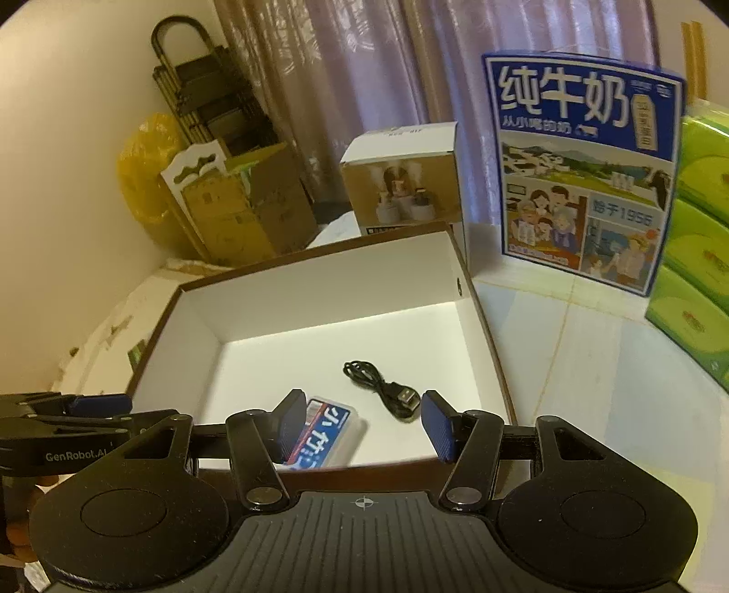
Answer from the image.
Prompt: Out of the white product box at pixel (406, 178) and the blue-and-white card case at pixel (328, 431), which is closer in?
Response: the blue-and-white card case

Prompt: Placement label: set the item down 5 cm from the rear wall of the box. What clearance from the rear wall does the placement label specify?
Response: The label specifies a clearance of 5 cm.

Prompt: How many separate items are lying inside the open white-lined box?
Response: There are two items inside the box.

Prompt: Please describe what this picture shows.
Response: A black robotic gripper is positioned before an open, white-lined box holding a coiled black cable and a small blue-and-white package, with a blue milk carton, green packages and curtains beyond.

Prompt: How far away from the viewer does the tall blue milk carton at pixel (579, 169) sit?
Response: ~29.5 cm

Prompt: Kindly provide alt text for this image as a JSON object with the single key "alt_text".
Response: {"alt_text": "Gripper view of an open box on a pale surface, with packaging and curtains in the background"}

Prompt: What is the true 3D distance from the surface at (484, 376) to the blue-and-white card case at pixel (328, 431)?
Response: ~14.7 cm

